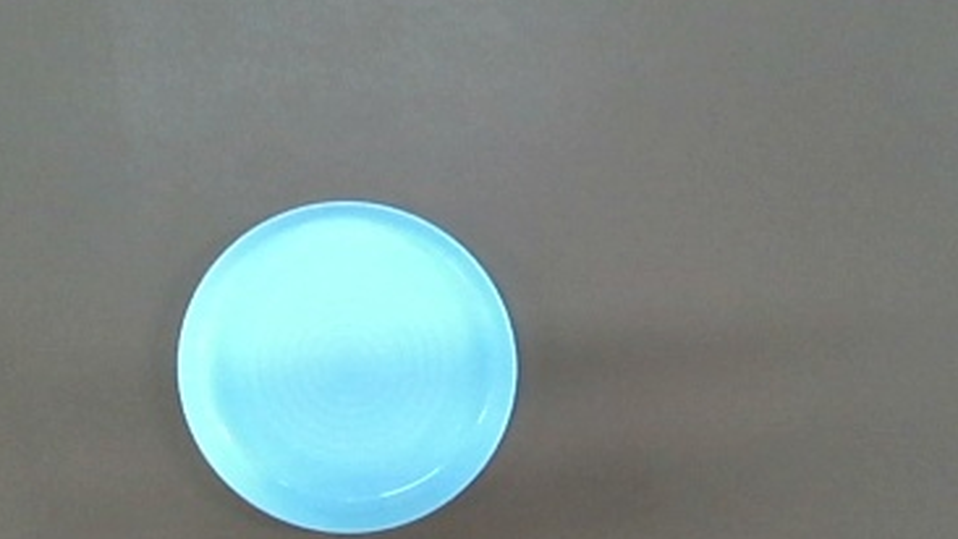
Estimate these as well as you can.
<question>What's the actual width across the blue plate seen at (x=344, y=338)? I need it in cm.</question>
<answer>18.5 centimeters.</answer>
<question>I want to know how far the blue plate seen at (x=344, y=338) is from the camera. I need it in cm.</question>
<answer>56.8 centimeters.</answer>
